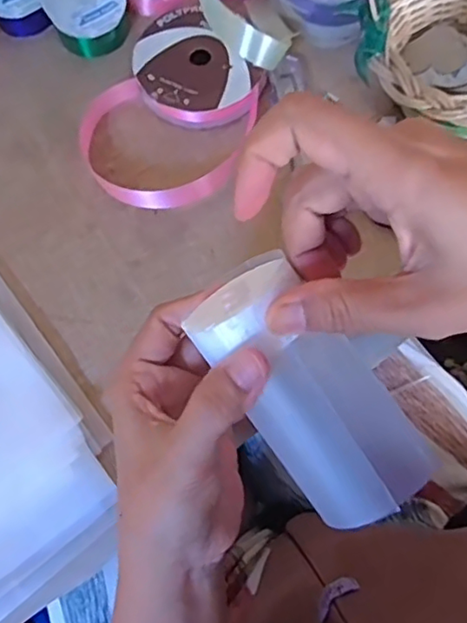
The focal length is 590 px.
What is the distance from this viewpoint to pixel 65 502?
337 mm

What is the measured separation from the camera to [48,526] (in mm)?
333

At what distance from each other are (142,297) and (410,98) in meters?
0.210

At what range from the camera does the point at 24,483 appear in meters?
0.339

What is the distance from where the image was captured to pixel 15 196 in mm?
419

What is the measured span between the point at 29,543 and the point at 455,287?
10.58 inches

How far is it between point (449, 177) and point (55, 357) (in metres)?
0.266

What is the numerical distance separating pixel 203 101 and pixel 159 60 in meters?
0.048

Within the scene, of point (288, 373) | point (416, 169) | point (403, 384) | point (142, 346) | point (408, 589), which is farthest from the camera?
point (403, 384)

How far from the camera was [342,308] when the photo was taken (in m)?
0.210

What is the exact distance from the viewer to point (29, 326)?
1.245ft

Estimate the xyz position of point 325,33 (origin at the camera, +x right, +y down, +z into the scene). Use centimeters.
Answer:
(7.0, -20.9, 45.0)

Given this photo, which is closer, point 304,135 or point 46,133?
point 304,135

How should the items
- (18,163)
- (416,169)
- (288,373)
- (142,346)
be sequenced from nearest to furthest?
(416,169) → (288,373) → (142,346) → (18,163)

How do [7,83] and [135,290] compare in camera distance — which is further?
[7,83]

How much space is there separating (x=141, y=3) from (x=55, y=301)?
0.254m

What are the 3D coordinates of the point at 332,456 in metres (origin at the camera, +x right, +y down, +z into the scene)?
(0.042, 0.062, 0.251)

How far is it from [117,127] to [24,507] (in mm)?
266

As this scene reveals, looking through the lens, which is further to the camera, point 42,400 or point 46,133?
point 46,133

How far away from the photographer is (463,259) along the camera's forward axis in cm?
19.5

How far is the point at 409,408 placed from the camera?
48.0cm

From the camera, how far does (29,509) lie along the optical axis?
33.5 centimetres

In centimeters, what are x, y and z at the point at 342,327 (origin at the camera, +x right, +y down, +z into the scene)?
(3.9, 0.6, 21.3)
